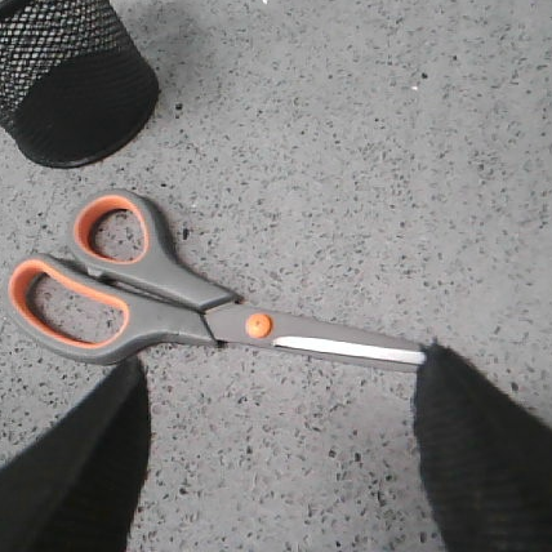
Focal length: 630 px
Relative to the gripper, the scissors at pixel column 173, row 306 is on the left.
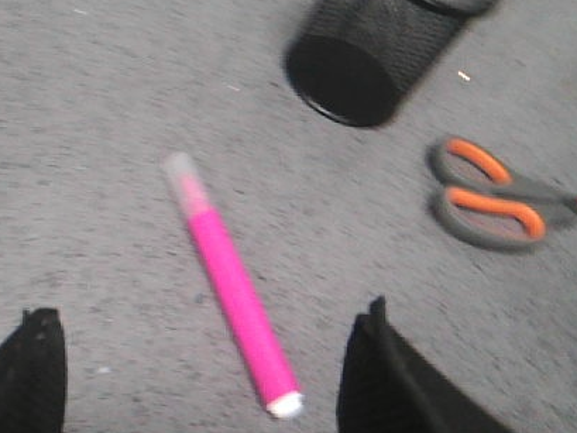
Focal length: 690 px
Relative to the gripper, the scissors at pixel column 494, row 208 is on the right.
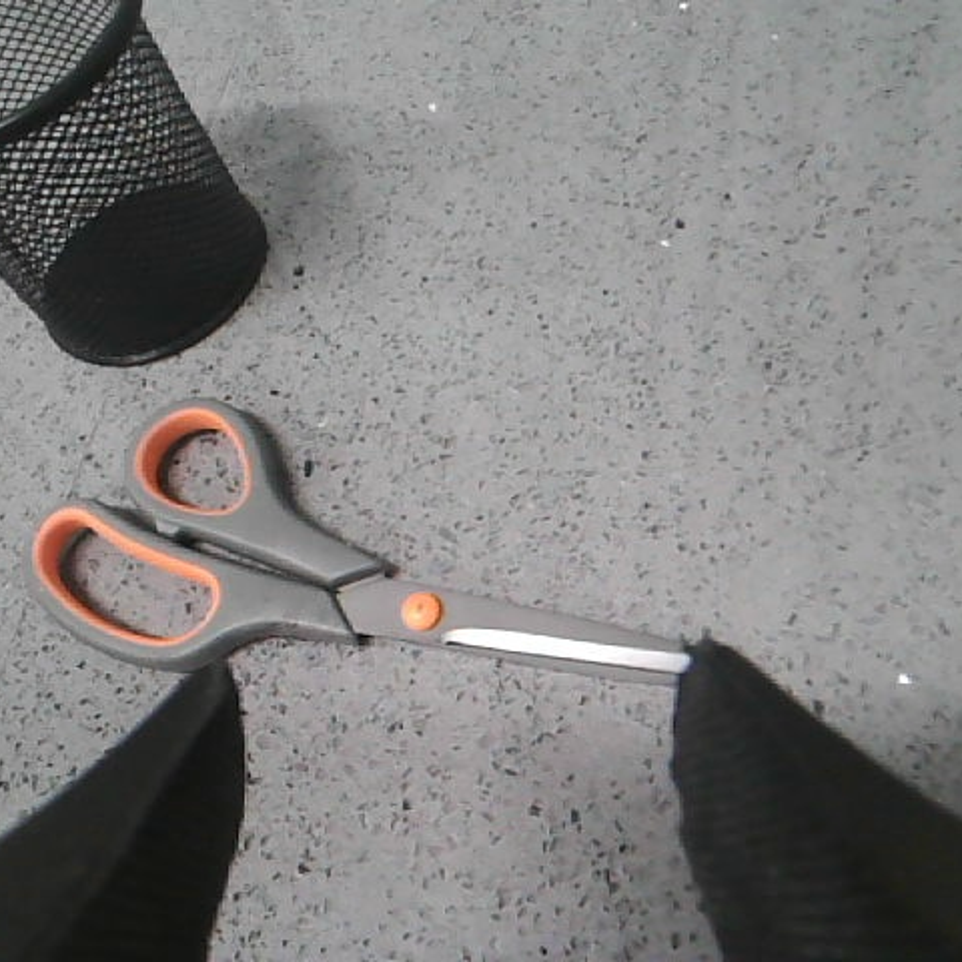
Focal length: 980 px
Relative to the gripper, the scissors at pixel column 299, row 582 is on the left.
